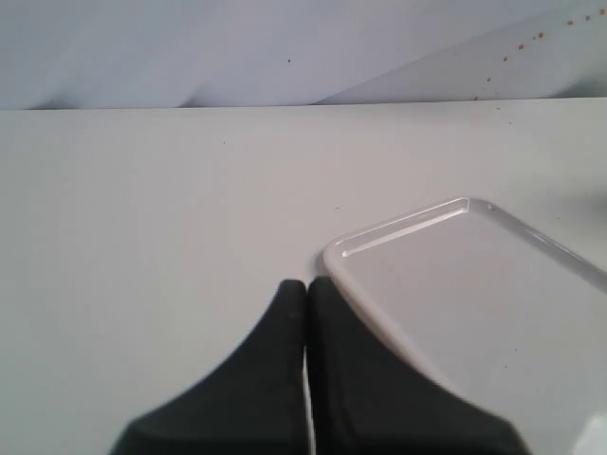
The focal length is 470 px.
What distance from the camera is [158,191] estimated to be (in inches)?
19.46

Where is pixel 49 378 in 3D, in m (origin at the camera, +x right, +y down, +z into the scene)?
(-0.163, 0.112, 0.306)

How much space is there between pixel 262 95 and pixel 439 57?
10.41 inches

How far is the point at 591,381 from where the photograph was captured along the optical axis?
1.004 ft

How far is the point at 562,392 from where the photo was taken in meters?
0.299

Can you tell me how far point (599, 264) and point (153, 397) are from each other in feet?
1.203

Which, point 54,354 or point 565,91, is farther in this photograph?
point 565,91

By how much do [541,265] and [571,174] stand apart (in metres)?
0.183

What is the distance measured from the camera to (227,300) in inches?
14.24

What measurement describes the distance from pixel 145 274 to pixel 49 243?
0.105m

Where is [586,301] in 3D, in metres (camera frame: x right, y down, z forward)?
(0.221, 0.074, 0.366)

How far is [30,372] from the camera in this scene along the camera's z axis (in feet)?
1.016

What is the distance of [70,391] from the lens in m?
0.298

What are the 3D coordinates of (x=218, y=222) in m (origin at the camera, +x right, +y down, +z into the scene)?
(-0.080, 0.015, 0.448)

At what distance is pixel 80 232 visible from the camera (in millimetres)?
433

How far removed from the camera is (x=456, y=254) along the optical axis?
0.413 meters

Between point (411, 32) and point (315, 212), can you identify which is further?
point (411, 32)

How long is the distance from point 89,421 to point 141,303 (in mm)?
94

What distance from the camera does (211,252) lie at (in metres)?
0.409

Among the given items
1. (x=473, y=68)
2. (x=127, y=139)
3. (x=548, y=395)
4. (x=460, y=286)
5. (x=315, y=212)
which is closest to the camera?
(x=548, y=395)

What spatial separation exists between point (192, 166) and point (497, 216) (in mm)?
333

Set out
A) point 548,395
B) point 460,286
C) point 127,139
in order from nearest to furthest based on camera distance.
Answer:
point 548,395 < point 460,286 < point 127,139

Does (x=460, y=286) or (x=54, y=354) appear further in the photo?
(x=460, y=286)
